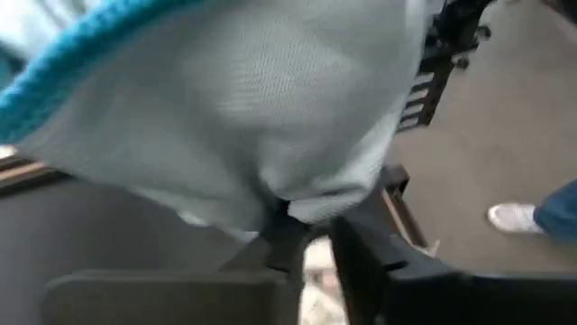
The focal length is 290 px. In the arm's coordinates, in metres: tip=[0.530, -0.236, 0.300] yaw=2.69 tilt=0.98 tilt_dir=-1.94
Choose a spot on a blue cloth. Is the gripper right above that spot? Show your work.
Blue cloth: at (225, 107)
Where the gripper would land: (317, 216)
Gap right in the image ≈ -0.021 m
Gap up in the image ≈ 0.010 m
Image right, in the arm's axes = (cos(yaw), sin(yaw)) = (cos(2.69), sin(2.69)) = (-0.900, 0.436)
Image up, in the arm's axes = (-sin(yaw), cos(yaw)) = (-0.436, -0.900)
Move = gap right * image right + gap up * image up = -0.021 * (-0.900, 0.436) + 0.010 * (-0.436, -0.900) = (0.015, -0.018) m
Goal = tip + move = (0.530, -0.236) + (0.015, -0.018) = (0.545, -0.254) m
Distance to move = sqrt(0.015^2 + (-0.018)^2) = 0.023 m
Lined up (within 0.02 m)? 0.023 >= 0.02, so no
